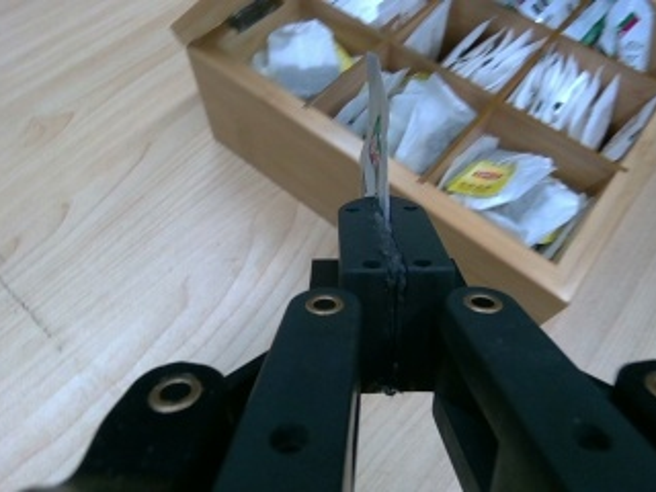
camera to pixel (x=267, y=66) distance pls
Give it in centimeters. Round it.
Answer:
25
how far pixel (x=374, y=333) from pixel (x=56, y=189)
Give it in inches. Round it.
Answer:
11
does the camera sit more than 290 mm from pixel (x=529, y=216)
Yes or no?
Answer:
No.
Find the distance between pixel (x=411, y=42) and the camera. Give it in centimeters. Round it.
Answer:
26
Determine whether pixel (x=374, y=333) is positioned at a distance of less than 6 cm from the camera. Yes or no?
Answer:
No.
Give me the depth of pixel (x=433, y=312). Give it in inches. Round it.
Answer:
3
